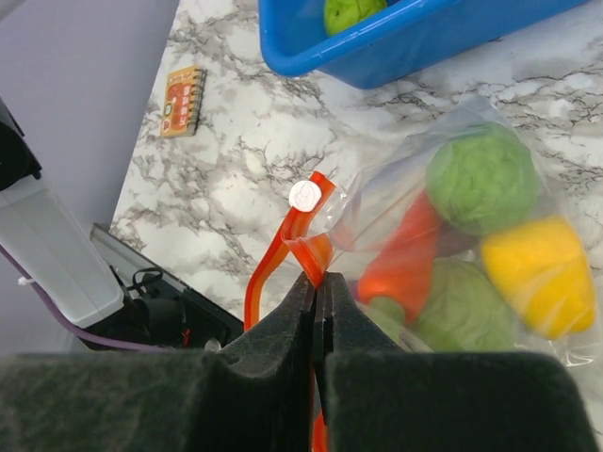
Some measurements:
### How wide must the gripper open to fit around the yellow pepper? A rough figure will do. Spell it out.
two inches

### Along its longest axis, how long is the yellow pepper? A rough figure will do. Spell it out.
three inches

